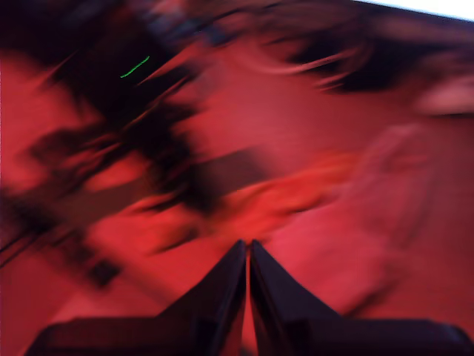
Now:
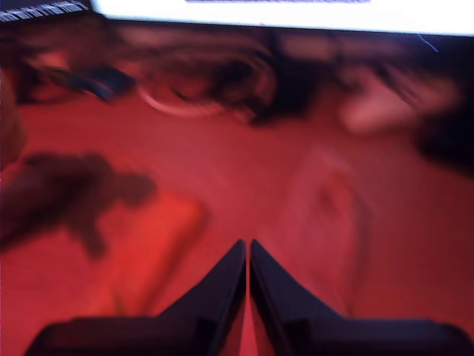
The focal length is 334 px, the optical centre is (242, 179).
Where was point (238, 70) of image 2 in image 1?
[329, 39]
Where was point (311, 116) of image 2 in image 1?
[392, 93]
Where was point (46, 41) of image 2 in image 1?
out of view
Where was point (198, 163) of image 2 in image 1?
[278, 118]
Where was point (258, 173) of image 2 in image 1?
[331, 136]
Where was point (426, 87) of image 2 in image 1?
out of view
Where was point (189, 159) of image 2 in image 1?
[272, 113]
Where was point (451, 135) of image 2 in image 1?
out of view
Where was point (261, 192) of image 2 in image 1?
[331, 153]
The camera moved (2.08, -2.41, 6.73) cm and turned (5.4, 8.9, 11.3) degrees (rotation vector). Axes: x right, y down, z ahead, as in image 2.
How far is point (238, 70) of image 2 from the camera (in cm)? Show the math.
Same point in image 1: (329, 39)
Lens distortion: small
Corrected for the turn = (329, 39) rotated by (-5.4, -8.9, -11.3) degrees = (249, 69)
Parallax in x = 249 - 238 = 11 px
Pixels from centre = 249 - 242 = 7 px
Depth = (focal length × move right - pixels from centre × move ahead) / parallax = (334 × 2.08 - 7 × 6.73) / 11 = (694.72 - 47.11) / 11 = 647.61 / 11 = 58.9 cm
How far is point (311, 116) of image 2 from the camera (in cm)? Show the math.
Same point in image 1: (392, 93)
Lens distortion: small
Corrected for the turn = (392, 93) rotated by (-5.4, -8.9, -11.3) degrees = (316, 109)
Parallax in y = 109 - 116 = -7 px, too small to triangulate
Depth by eye ≈ 50.0 cm
